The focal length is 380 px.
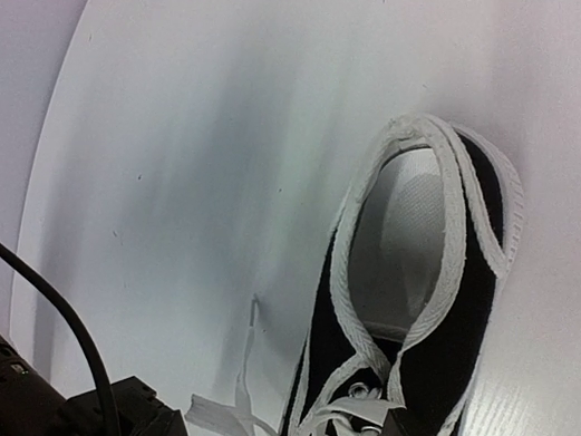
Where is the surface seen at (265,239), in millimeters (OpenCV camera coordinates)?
(-16, 13, 243)

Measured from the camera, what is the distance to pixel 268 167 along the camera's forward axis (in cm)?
24.9

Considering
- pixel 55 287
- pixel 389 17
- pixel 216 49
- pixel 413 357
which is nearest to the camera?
pixel 413 357

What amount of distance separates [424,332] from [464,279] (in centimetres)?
2.2

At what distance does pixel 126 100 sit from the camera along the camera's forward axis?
36.7 cm

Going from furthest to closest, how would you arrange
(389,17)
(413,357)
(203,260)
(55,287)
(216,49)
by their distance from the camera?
(55,287), (216,49), (203,260), (389,17), (413,357)

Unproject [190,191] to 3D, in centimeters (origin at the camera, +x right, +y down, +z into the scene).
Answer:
(-7.7, -2.1, 28.9)

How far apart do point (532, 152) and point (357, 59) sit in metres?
0.118

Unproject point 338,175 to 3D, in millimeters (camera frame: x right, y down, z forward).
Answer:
(28, -25, 220)

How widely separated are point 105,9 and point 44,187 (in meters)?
0.275

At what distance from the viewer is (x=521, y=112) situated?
6.53 inches

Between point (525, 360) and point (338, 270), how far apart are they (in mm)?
108

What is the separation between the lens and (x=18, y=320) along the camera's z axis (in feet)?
1.652

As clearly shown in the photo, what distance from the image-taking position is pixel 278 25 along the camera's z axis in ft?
0.861

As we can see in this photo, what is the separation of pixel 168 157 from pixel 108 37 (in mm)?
261

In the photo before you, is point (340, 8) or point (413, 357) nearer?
point (413, 357)

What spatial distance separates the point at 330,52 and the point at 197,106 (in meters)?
0.121

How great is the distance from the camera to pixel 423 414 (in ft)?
0.387

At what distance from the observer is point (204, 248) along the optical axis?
0.272 meters

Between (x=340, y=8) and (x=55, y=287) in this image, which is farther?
(x=55, y=287)

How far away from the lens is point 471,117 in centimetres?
18.1

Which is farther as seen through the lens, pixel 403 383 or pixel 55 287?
pixel 55 287

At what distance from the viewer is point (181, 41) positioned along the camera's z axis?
12.92 inches
